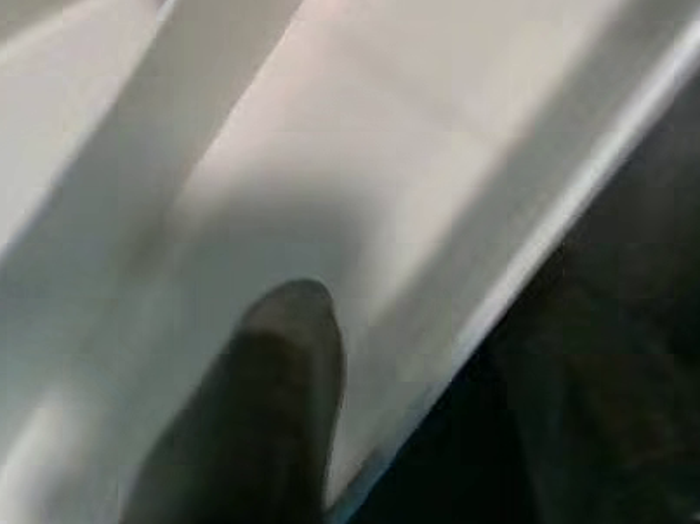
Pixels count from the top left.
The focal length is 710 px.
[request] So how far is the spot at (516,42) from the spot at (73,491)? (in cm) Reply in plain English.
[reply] I get 12.6 cm.
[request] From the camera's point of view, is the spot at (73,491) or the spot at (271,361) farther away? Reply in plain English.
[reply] I think the spot at (73,491).
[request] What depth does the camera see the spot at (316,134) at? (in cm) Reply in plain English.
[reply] Maybe 13.9 cm.
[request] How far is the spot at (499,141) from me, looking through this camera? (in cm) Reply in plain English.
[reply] Roughly 12.3 cm from the viewpoint.
